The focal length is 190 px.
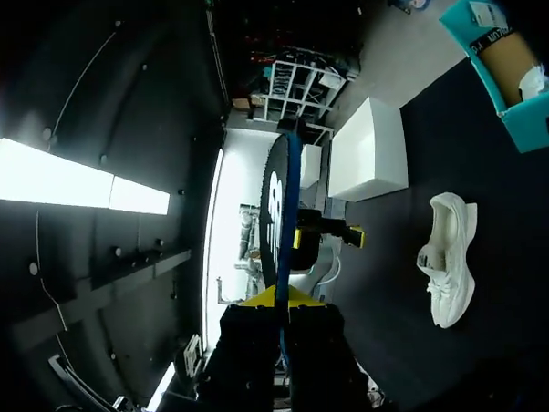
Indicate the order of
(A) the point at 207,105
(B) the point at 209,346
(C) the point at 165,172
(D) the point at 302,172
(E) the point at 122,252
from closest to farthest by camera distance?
(D) the point at 302,172
(E) the point at 122,252
(C) the point at 165,172
(A) the point at 207,105
(B) the point at 209,346

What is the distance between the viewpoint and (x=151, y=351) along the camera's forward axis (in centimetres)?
268.5

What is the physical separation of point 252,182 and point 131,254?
11.050 feet

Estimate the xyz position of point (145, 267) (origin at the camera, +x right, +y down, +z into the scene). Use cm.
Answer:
(-210.8, 95.8, 247.9)

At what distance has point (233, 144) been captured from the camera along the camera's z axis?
509.3 centimetres

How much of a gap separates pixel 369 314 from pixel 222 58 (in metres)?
4.708

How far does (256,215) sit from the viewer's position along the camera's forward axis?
5.829 ft

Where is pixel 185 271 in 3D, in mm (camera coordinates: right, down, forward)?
(-2491, 1773, 4702)

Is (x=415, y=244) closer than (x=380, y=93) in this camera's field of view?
Yes

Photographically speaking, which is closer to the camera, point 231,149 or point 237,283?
point 237,283

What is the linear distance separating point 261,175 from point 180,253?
283.7 cm

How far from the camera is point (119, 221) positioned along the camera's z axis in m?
2.237

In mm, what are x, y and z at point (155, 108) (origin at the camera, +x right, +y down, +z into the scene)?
(-2129, -1753, 2615)

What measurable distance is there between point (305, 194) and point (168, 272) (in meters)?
4.175

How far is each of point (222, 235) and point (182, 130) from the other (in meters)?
2.850

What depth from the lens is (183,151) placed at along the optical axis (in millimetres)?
4309

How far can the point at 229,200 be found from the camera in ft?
16.173

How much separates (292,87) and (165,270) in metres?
4.717

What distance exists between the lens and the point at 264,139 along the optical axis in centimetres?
509.0

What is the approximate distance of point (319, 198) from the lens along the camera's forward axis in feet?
4.852

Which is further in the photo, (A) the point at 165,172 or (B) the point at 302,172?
(A) the point at 165,172

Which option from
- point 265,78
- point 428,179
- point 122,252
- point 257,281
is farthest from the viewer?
point 265,78

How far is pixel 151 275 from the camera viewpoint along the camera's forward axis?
2663 mm
